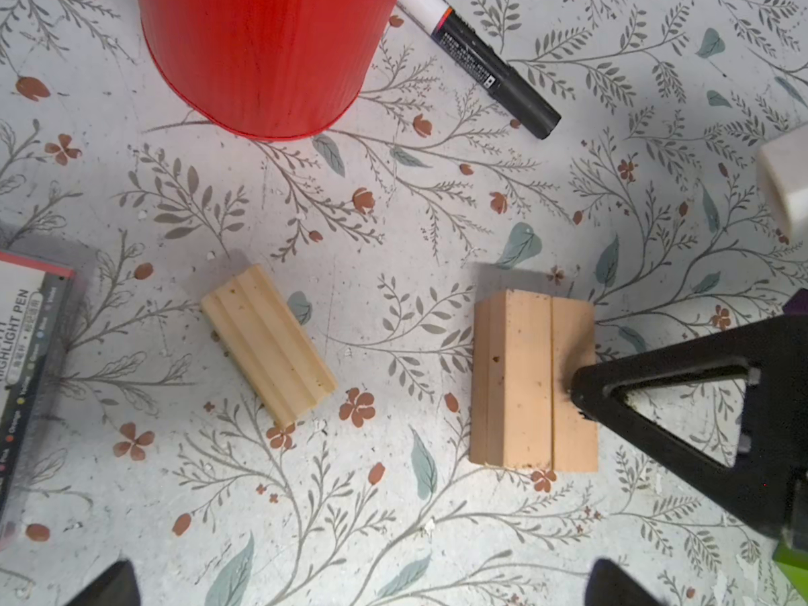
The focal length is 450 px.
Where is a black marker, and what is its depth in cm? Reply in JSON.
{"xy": [421, 2], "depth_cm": 23.3}
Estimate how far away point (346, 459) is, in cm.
20.4
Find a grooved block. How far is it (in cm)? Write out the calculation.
Position in the image: (246, 310)
Endpoints: (227, 282), (311, 409)
Apparent size = sqrt((311 - 227)**2 + (409 - 282)**2) = 152 px
Physical size ~ 6.0 cm
Depth = focal length * physical size / apparent size = 450 * 6.0 / 152 = 17.8 cm
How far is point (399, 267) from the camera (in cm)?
22.5
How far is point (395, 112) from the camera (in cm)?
23.5
